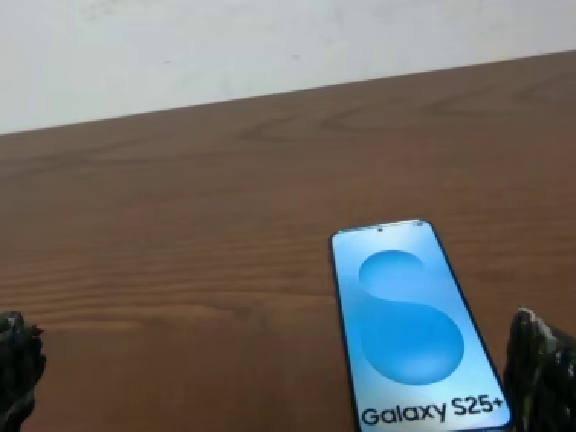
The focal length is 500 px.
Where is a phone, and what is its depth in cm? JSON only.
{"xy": [428, 393], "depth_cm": 24.6}
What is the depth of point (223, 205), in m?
0.425
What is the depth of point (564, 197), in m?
0.370
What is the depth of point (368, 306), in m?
0.296
